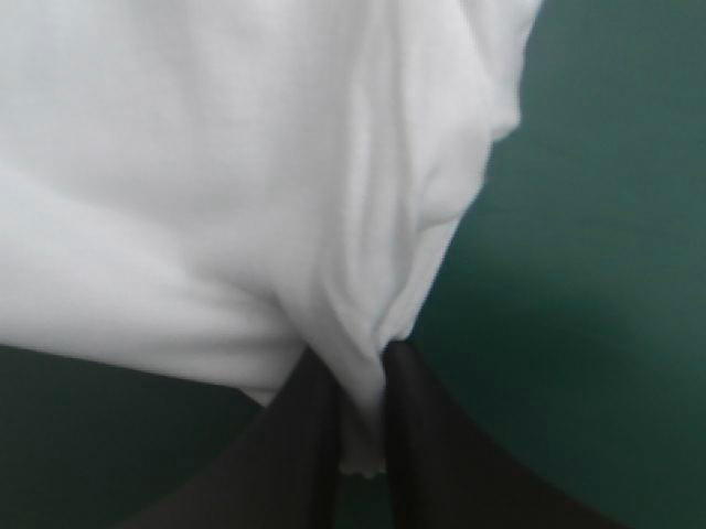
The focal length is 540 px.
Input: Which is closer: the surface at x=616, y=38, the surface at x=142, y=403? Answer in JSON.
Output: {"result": "surface at x=616, y=38"}
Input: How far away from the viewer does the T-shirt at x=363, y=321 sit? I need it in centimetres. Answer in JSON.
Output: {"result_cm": 11.2}
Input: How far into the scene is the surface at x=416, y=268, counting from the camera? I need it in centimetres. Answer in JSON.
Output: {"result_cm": 11.5}
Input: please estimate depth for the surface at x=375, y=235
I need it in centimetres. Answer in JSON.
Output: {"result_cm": 11.2}
